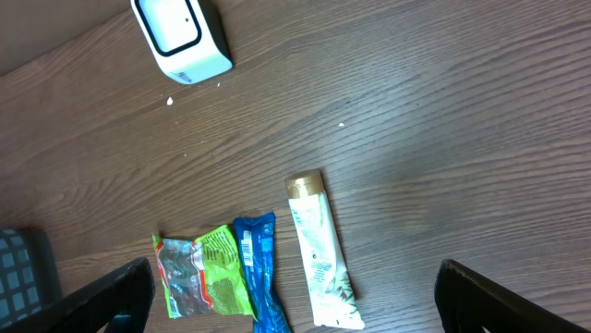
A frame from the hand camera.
How far must I push the gripper forward so the fingertips line up with the packet @ [199, 268] (metres)? Digits only.
Answer:
0.279
In image space from the wrist cam, does the gripper go up or down toward the white tube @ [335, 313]?
Answer:
down
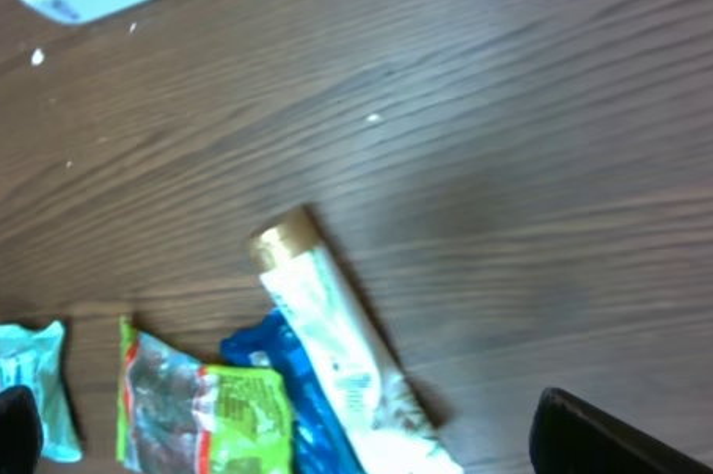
How far must I push the gripper forward so the fingertips line up with the green snack bag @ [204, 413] (metres)? Digits only.
Answer:
0.208
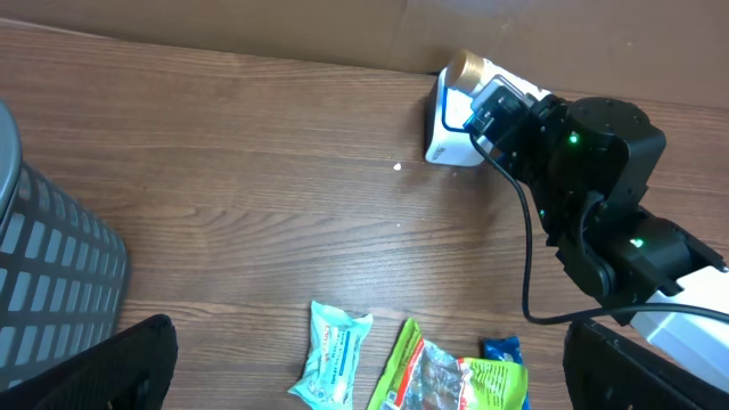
How far must I push the gripper forward so the fingertips line up with the packet @ [325, 386] (metres)? Digits only.
Answer:
0.215
